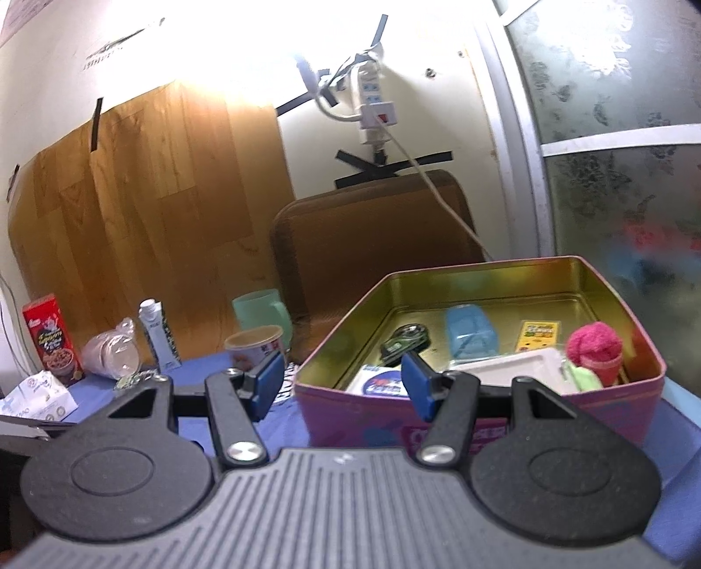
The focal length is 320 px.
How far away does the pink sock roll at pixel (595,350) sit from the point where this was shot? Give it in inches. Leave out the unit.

8.0

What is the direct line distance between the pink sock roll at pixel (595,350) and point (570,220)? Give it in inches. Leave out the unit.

13.6

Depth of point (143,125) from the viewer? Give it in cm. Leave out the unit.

49.2

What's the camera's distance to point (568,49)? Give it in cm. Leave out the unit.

30.1

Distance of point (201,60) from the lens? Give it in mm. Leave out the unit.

476

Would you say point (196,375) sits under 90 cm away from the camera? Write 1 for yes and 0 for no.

1

